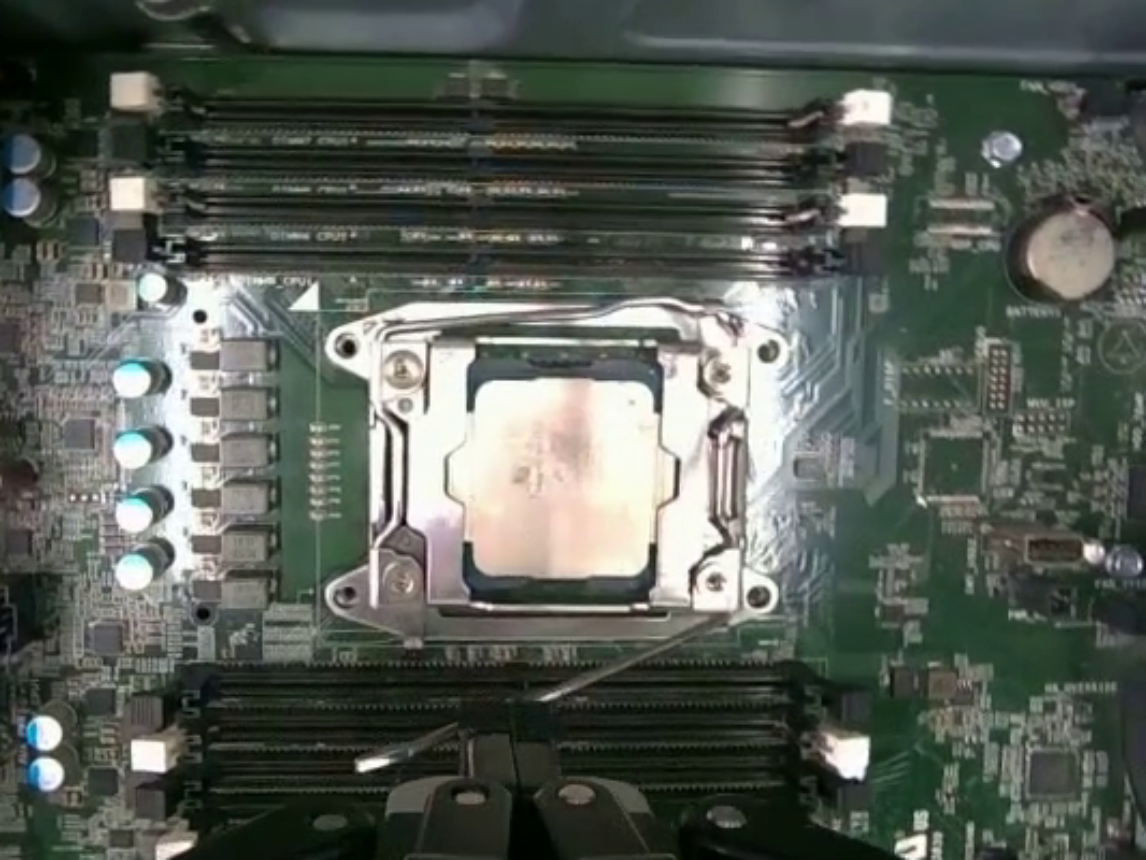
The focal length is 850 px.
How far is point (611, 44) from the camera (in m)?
0.181
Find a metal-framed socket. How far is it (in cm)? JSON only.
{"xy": [375, 529], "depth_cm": 18.8}
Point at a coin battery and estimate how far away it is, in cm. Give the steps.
Position in the image: (1061, 254)
Edge pixels: (1005, 249), (1116, 249)
Size in the image = 1116 − 1005 = 111 px
Physical size ≈ 2.4 cm
Depth = focal length × physical size ÷ size in the image = 850 × 2.4 ÷ 111 = 18.4 cm
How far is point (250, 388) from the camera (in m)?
0.185
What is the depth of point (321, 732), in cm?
19.2
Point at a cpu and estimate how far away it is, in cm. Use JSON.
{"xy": [555, 469], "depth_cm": 18.5}
